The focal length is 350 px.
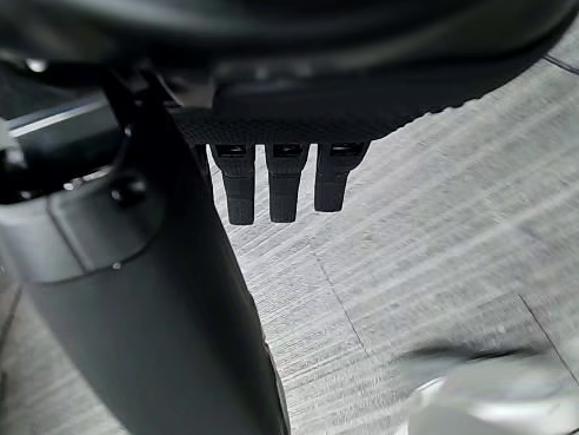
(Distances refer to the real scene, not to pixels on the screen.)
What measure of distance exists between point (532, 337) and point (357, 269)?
258 mm

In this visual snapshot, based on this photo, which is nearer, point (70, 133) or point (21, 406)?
point (70, 133)

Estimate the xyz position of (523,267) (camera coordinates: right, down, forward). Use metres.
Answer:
(0.326, 0.070, 0.515)

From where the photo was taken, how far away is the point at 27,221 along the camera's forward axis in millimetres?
44

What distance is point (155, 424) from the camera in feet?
0.211

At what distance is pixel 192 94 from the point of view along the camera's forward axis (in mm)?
58

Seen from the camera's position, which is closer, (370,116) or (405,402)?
(370,116)

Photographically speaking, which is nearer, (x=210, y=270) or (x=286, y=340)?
(x=210, y=270)

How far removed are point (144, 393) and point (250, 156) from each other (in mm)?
82

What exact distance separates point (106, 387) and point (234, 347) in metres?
0.023

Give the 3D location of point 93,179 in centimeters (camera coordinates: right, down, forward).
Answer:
(-2.6, -0.5, 4.6)

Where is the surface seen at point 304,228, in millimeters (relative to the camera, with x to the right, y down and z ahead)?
(26, 20, 670)

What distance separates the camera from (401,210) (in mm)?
597

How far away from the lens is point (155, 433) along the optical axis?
0.215 feet

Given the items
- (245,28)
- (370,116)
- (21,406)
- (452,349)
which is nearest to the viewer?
(245,28)

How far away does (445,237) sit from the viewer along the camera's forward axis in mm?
563

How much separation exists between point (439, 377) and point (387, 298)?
137 millimetres

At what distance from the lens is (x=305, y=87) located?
5.6 cm

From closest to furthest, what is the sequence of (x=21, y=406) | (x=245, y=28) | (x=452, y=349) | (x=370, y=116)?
(x=245, y=28) < (x=370, y=116) < (x=452, y=349) < (x=21, y=406)

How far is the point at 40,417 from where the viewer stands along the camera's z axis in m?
0.890

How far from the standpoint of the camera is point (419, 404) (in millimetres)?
544

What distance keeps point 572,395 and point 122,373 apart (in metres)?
0.609

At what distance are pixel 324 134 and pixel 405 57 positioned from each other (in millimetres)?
31
